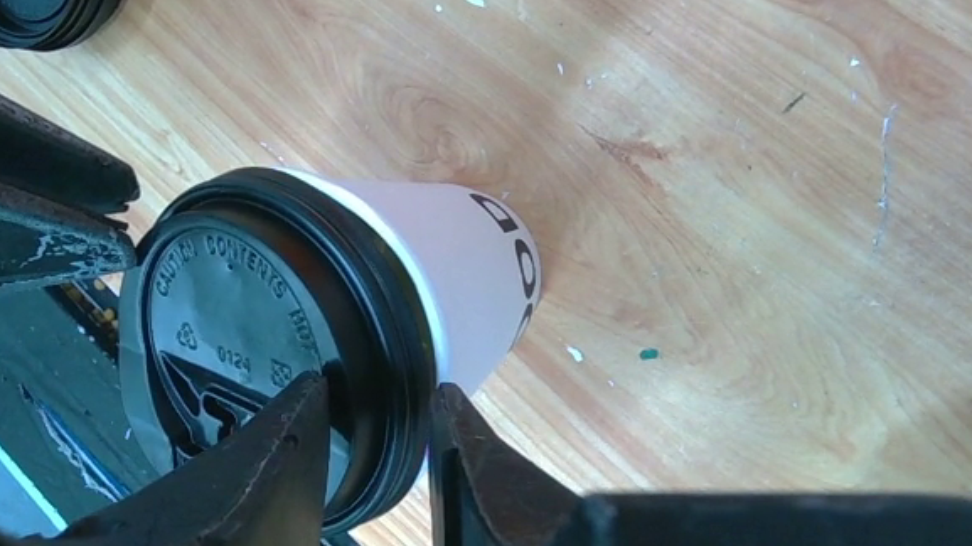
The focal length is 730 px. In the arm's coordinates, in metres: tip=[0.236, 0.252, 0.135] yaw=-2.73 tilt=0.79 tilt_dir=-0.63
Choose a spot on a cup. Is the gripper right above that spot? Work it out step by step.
Cup: pixel (366, 282)
Spot straight below the gripper: (376, 390)
Offset right in the picture ≈ -0.003 m
Offset up in the picture ≈ 0.022 m
Picture right, in the arm's axes = (cos(yaw), sin(yaw)) = (cos(-2.73), sin(-2.73)) = (-0.916, -0.400)
Picture up, in the arm's axes = (-sin(yaw), cos(yaw)) = (0.400, -0.916)
Move = offset right * picture right + offset up * picture up = -0.003 * (-0.916, -0.400) + 0.022 * (0.400, -0.916) = (0.012, -0.019) m
Goal = tip + move = (0.236, 0.252) + (0.012, -0.019) = (0.248, 0.233) m
Distance to move = sqrt(0.012^2 + (-0.019)^2) = 0.022 m
Lined up (within 0.02 m)? 0.022 >= 0.02, so no
